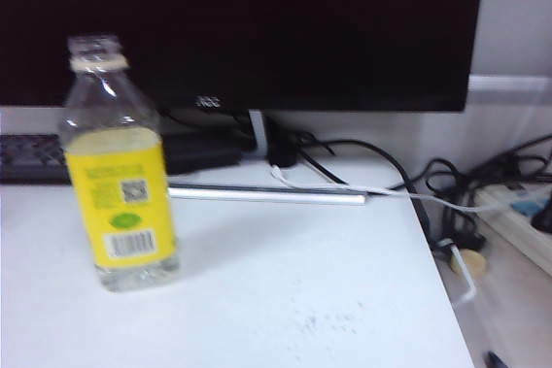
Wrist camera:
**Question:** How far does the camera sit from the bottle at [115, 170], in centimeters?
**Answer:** 28.2cm.

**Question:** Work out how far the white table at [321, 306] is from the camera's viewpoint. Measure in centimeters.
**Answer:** 30.8cm.

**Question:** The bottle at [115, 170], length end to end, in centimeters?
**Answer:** 16.9cm.

